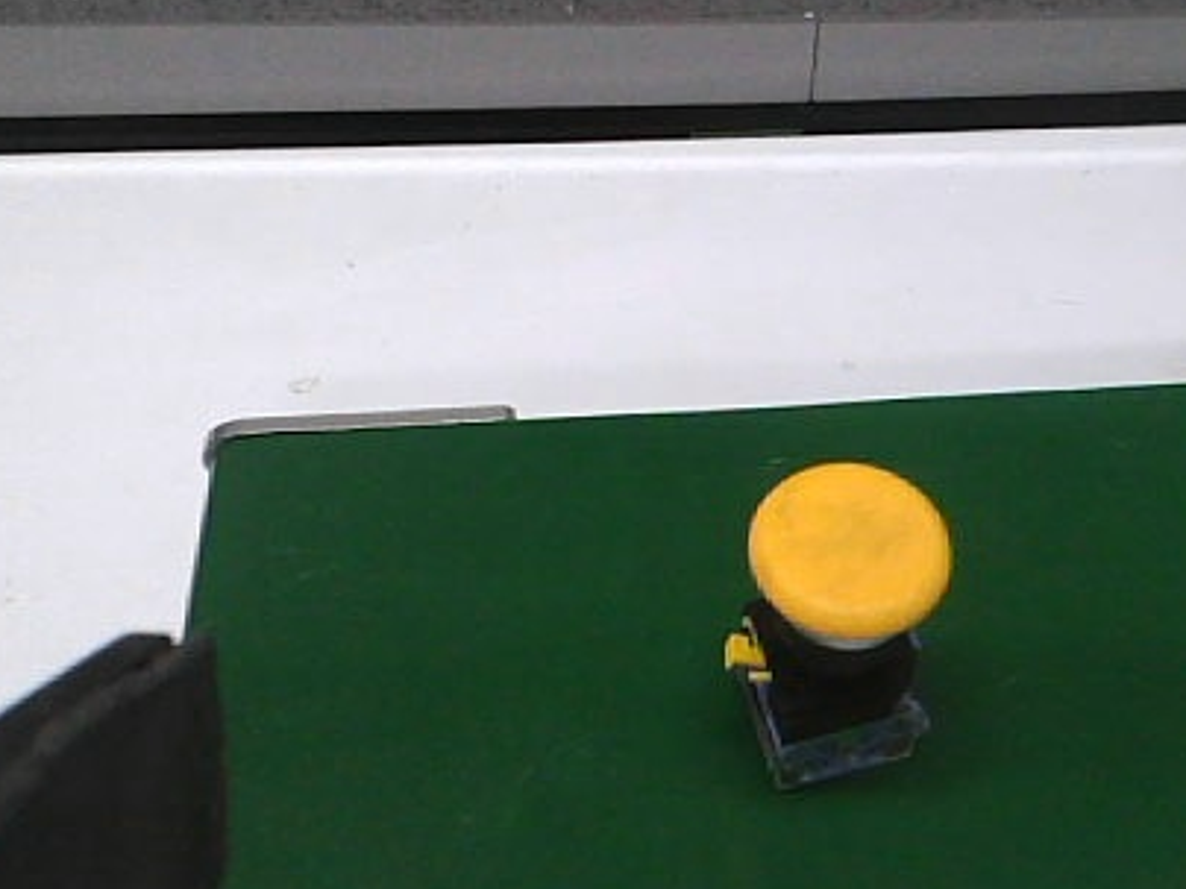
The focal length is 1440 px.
The estimated depth of the yellow button from the camera is 271 millimeters.
The yellow button is approximately 37 millimeters in width.
